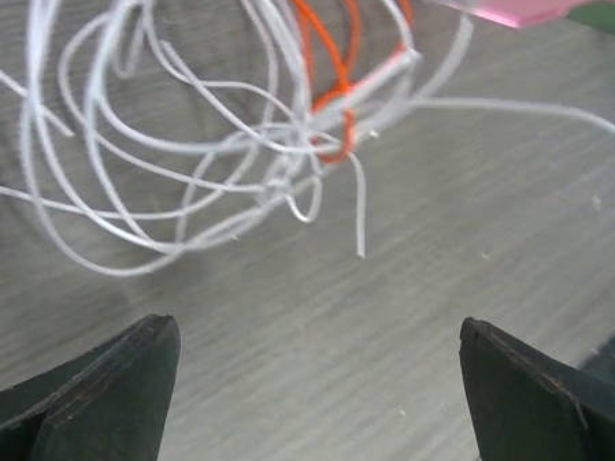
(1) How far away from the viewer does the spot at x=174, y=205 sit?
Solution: 19.3 cm.
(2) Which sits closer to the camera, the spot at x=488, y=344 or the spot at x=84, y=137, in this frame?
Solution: The spot at x=488, y=344.
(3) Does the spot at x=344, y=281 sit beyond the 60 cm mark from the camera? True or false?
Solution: False.
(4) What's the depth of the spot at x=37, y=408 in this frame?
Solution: 8.3 cm.
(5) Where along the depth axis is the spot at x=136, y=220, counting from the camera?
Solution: 18.6 cm.
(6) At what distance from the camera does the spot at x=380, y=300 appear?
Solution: 24.4 cm.
